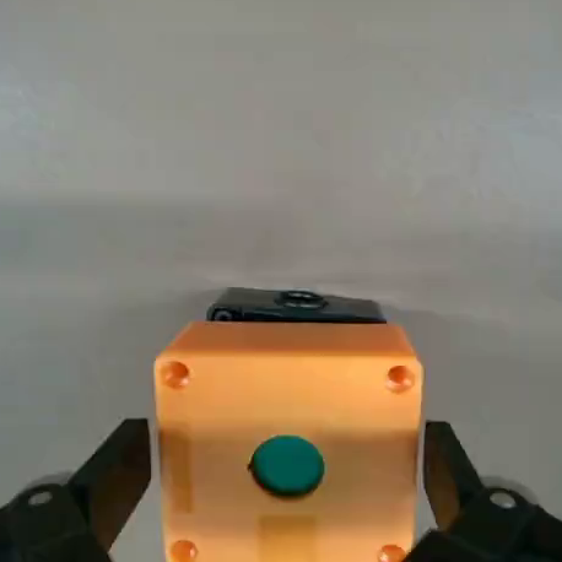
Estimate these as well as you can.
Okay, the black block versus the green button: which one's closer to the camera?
the green button
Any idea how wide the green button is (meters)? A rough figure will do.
~0.02 metres
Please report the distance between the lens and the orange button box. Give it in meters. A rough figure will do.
~0.14 metres
